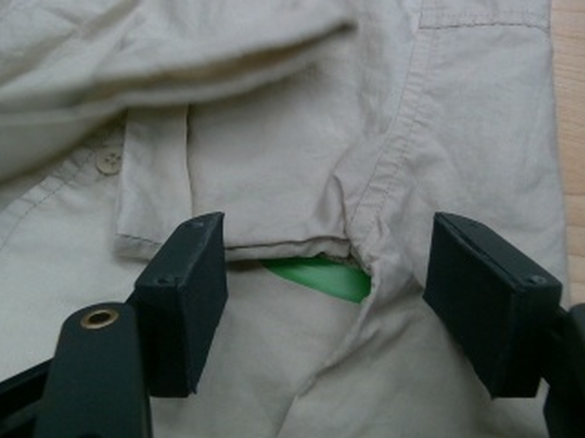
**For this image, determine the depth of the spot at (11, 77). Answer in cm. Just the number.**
15.4

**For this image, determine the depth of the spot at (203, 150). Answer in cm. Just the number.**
13.2

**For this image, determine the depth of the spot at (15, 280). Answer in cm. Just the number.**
11.3

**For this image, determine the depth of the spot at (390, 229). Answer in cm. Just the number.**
9.7

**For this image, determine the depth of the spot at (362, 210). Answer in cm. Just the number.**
9.8

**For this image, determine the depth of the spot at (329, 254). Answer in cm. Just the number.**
10.0

